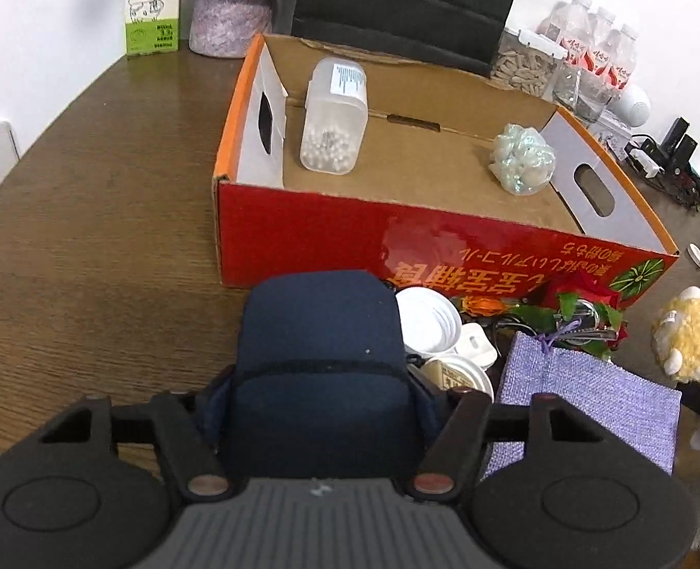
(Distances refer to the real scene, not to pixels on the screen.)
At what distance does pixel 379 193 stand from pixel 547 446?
0.762 ft

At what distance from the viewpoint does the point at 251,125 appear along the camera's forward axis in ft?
0.648

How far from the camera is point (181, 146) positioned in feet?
0.894

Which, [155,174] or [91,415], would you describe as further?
[155,174]

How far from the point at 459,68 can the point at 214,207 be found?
1.372ft

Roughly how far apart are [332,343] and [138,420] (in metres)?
0.065

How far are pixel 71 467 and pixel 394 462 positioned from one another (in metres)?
0.087

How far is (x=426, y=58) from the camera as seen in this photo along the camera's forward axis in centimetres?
41.9

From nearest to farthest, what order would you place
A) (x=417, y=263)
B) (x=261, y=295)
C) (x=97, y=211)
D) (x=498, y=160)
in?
(x=261, y=295) → (x=417, y=263) → (x=97, y=211) → (x=498, y=160)

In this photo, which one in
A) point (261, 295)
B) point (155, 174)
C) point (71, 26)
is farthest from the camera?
point (71, 26)

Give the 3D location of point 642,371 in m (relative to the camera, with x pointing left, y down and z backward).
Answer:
(-0.235, 0.069, -0.236)

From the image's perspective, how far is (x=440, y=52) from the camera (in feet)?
1.351

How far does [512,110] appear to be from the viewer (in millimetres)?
359

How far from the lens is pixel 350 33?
15.39 inches

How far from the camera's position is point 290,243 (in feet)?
0.564

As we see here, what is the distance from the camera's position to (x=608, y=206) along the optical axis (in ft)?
0.968

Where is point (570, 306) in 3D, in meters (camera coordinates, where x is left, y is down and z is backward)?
(-0.127, 0.013, -0.195)

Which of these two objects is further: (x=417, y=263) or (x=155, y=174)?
(x=155, y=174)

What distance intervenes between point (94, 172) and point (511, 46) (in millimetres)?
499

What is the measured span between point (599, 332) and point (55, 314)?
302mm

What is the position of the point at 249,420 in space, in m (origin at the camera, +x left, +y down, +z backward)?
(0.030, 0.042, -0.109)

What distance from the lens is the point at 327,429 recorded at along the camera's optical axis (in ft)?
0.352

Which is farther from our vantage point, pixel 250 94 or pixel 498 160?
pixel 498 160
